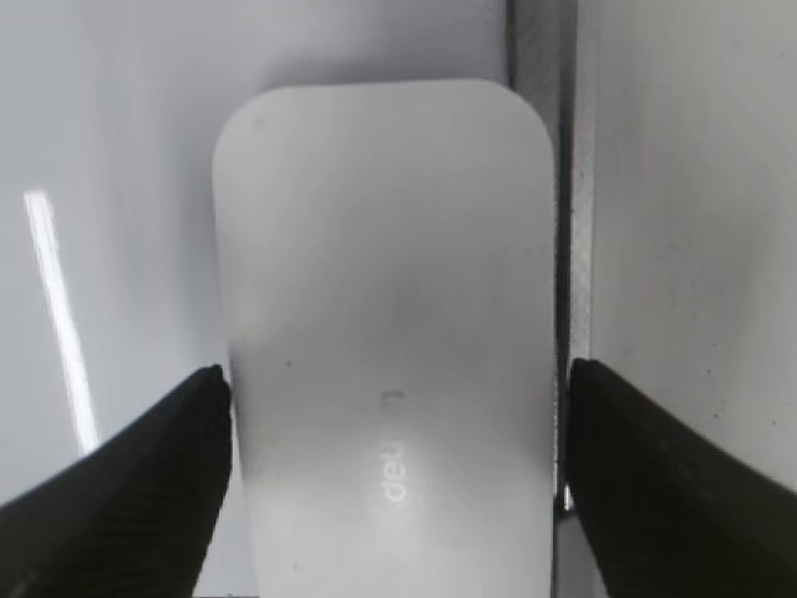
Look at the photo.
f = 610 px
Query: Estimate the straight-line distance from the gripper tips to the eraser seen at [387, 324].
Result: 1.6 centimetres
